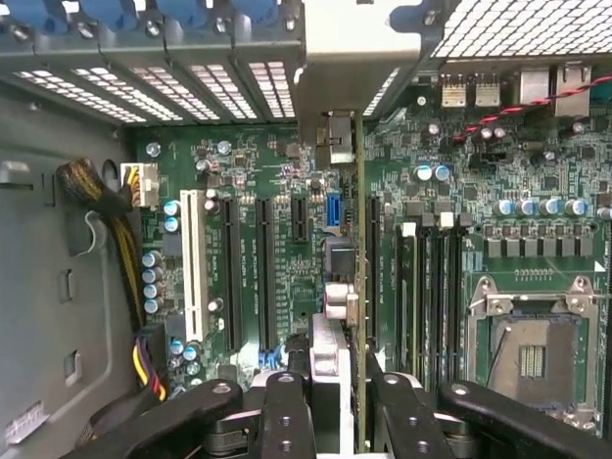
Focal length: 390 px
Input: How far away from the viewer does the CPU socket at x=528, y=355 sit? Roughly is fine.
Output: 0.23 meters.
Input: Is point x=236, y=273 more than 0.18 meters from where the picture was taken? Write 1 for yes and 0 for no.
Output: 1
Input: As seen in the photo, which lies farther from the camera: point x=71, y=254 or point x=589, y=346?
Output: Point x=589, y=346.
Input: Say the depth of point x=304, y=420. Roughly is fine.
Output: 0.09 meters.
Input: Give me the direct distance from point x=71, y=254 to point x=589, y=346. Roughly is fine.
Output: 0.29 meters.
